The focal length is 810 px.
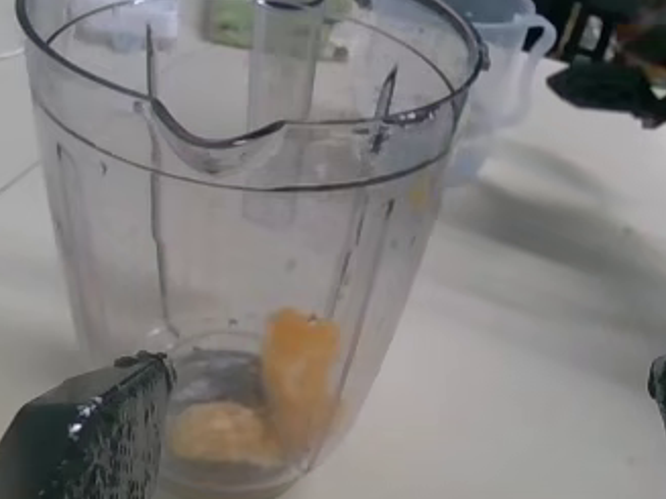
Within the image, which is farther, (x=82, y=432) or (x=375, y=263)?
(x=375, y=263)

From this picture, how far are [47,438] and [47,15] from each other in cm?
18.3

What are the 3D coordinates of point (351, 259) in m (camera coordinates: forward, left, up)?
(0.218, -0.005, -0.003)

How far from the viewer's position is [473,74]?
21.6 centimetres

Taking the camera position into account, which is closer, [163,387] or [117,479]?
[117,479]

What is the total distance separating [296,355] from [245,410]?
0.094 ft

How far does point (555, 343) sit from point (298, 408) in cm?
19.4

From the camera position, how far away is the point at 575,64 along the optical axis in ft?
1.615

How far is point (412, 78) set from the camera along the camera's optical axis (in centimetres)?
26.3

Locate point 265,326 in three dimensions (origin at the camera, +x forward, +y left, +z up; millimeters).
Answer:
(225, 19, -22)

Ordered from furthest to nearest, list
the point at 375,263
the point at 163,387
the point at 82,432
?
1. the point at 375,263
2. the point at 163,387
3. the point at 82,432

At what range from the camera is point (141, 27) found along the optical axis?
268mm

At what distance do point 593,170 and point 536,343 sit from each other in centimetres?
20.9

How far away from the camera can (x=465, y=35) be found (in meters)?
0.240

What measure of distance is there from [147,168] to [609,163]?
1.521ft

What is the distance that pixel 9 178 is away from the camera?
1.474 ft

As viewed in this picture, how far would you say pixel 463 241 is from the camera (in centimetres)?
46.9

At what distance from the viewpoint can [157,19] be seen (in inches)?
10.69

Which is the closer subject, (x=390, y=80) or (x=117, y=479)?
(x=117, y=479)

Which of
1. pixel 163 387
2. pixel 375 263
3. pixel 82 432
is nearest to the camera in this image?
pixel 82 432

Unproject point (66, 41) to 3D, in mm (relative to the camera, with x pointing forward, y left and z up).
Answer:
(236, 76, 59)

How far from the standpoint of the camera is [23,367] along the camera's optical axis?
1.117 ft

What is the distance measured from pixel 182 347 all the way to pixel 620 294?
1.001 feet
